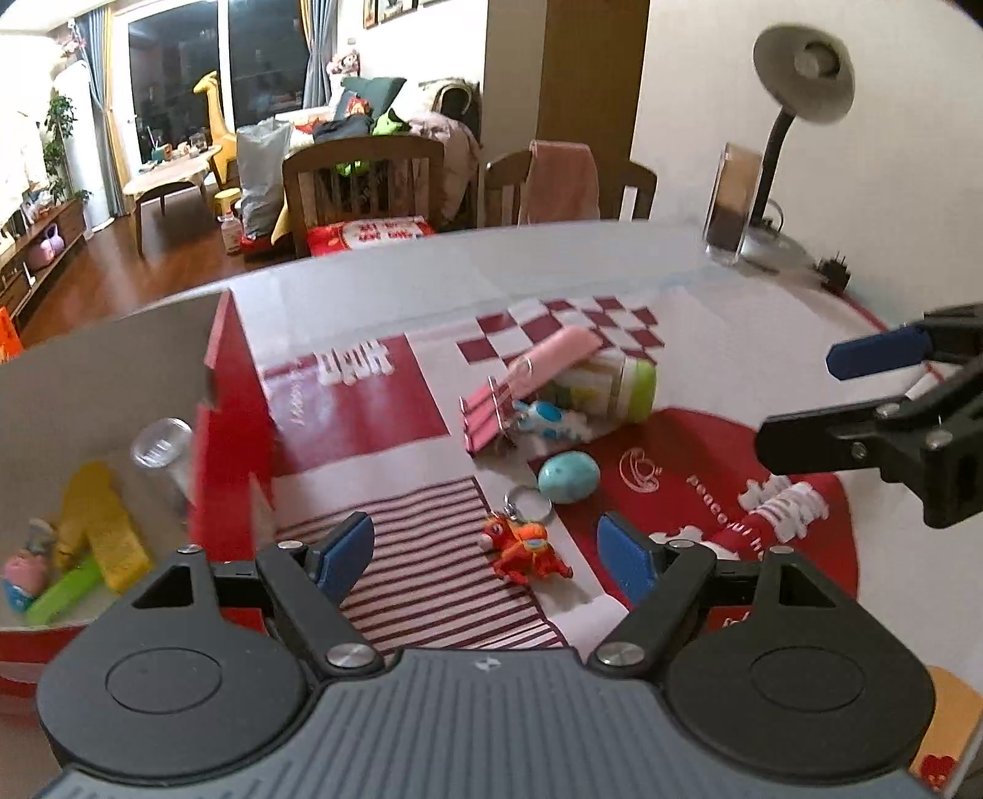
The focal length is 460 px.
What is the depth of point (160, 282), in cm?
206.3
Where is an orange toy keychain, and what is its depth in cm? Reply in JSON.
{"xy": [526, 547], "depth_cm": 23.7}
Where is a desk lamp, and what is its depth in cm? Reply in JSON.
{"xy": [799, 93], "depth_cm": 37.6}
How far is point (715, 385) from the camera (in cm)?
37.0
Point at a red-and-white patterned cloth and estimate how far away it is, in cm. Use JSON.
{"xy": [369, 400], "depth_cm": 33.8}
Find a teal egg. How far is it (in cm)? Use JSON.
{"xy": [569, 477], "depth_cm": 26.7}
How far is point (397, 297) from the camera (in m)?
0.45
